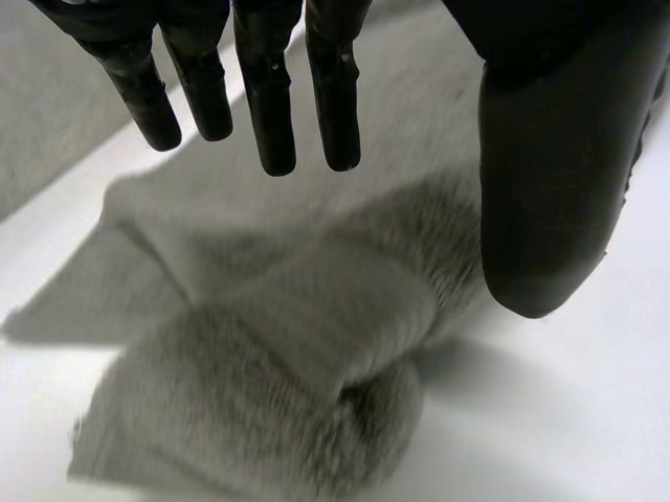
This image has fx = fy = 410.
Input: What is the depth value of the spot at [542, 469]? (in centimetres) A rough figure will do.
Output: 15
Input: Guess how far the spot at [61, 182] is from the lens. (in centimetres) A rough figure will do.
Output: 53
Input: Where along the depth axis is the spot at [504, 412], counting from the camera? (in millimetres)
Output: 170
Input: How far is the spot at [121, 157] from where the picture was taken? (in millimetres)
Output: 489
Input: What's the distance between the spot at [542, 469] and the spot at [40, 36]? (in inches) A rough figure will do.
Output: 26
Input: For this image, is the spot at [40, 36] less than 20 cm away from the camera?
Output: no
